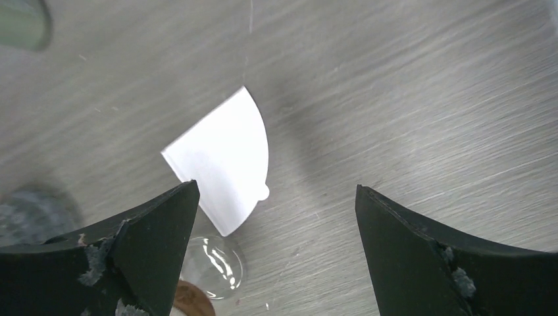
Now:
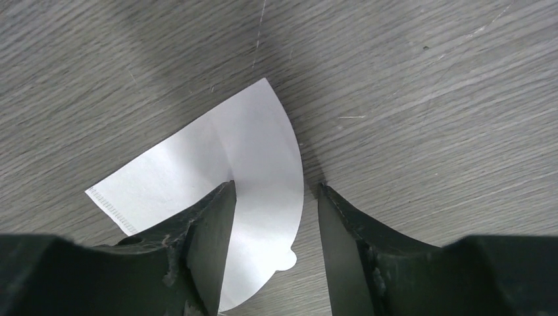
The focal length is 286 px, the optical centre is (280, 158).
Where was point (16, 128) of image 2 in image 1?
[137, 114]
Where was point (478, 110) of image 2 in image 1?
[347, 103]
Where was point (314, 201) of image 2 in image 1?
[276, 152]
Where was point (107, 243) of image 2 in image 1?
[163, 182]
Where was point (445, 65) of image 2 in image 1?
[327, 83]
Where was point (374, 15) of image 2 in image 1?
[293, 63]
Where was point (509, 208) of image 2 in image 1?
[380, 160]
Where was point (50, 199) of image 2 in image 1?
[141, 153]
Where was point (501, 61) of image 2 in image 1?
[352, 81]
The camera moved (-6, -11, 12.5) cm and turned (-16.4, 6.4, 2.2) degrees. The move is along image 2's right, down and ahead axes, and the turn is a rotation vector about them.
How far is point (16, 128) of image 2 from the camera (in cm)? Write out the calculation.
In image 1: (137, 114)
Lens distortion: small
Corrected for the turn = (137, 114) rotated by (16.4, -6.4, -2.2) degrees = (75, 24)
Parallax in y = 24 - 128 = -104 px
Pixels from centre = 24 - 158 = -134 px
Depth = (focal length · move down - pixels from centre · move ahead) / parallax = (286 · (-11) - (-134) · 12.5) / (-104) = (-3146 - (-1675)) / (-104) = -1471 / (-104) = 14.1 cm
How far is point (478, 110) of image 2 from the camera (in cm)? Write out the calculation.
In image 1: (347, 103)
Lens distortion: small
Corrected for the turn = (347, 103) rotated by (16.4, -6.4, -2.2) degrees = (315, 10)
Parallax in x = 315 - 478 = -163 px
Pixels from centre = 315 - 280 = 35 px
Depth = (focal length · move right - pixels from centre · move ahead) / parallax = (286 · (-6) - 35 · 12.5) / (-163) = (-1716 - 437.5) / (-163) = -2153.5 / (-163) = 13.2 cm
